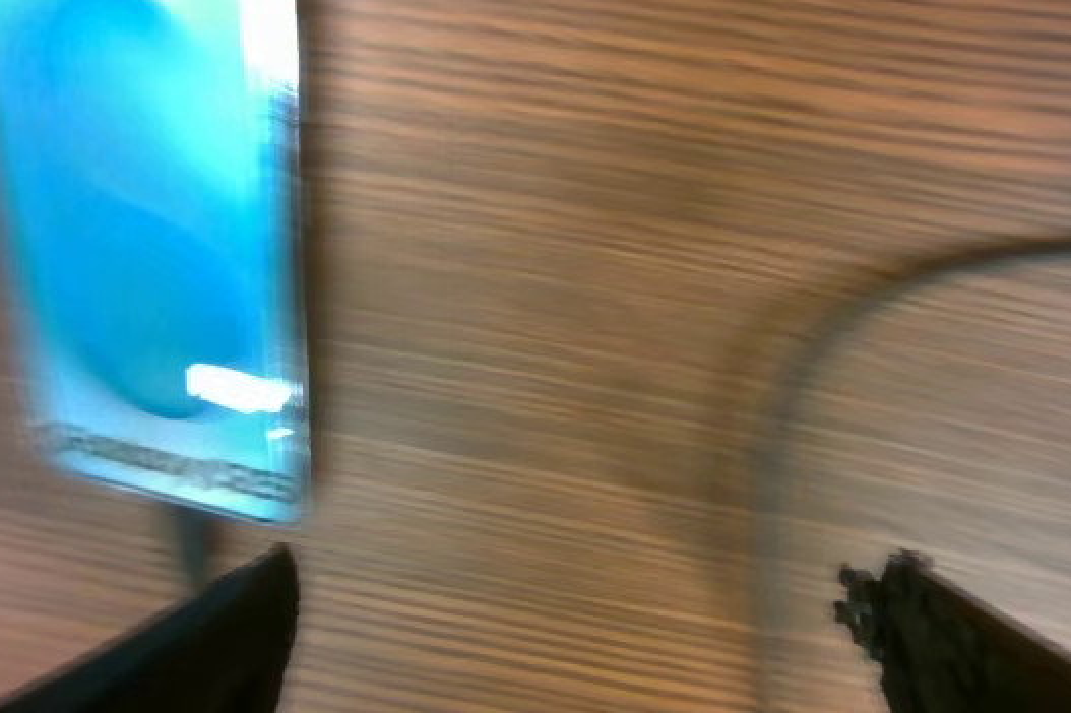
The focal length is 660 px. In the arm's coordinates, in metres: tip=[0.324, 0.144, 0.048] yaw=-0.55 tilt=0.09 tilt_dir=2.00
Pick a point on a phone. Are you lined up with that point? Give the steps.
Phone: at (135, 76)
Where the gripper would land: (607, 402)
Error right in the image ≈ -0.093 m
Error up in the image ≈ 0.067 m
Image right, in the arm's axes = (cos(yaw), sin(yaw)) = (cos(-0.55), sin(-0.55)) = (0.853, -0.523)
Image up, in the arm's axes = (-sin(yaw), cos(yaw)) = (0.523, 0.853)
Move = error right * image right + error up * image up = -0.093 * (0.853, -0.523) + 0.067 * (0.523, 0.853) = (-0.044, 0.106) m
Target = tip + move = (0.324, 0.144) + (-0.044, 0.106) = (0.280, 0.250) m
Distance to move = sqrt((-0.044)^2 + 0.106^2) = 0.115 m
Lined up (within 0.02 m)? 0.115 >= 0.02, so no
